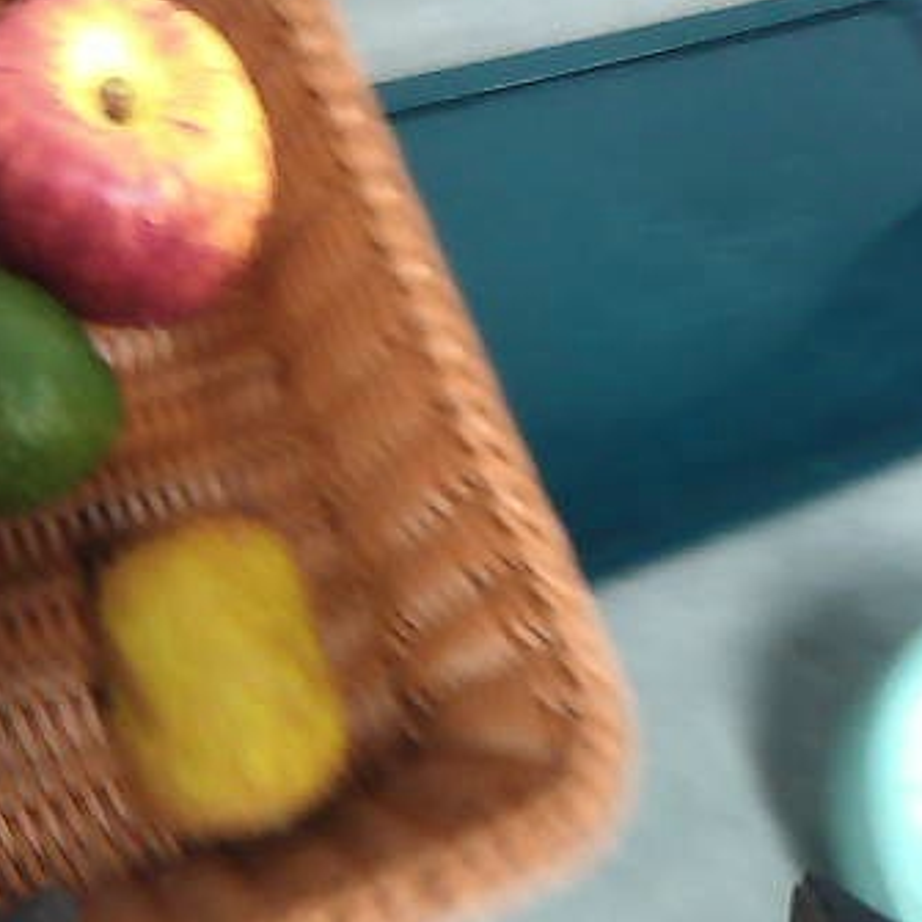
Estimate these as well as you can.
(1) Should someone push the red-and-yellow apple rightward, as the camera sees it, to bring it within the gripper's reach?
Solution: yes
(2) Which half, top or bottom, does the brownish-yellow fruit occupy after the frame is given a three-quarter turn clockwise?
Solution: bottom
